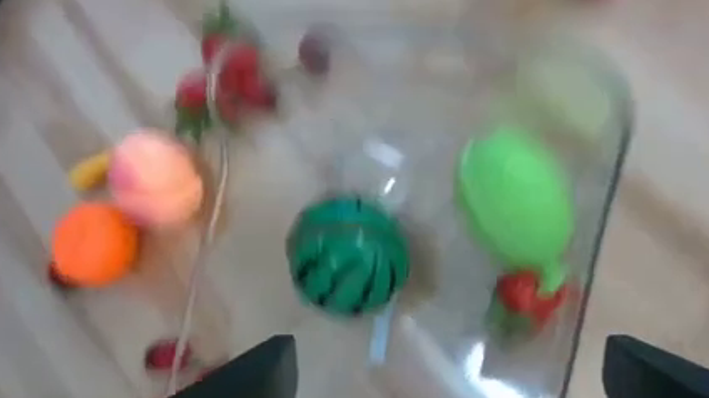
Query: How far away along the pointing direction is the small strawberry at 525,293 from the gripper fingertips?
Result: Around 135 mm to go.
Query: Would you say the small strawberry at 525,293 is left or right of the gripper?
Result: Right, I think.
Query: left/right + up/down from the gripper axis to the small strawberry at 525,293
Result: Shift 40 mm to the right and 45 mm down.
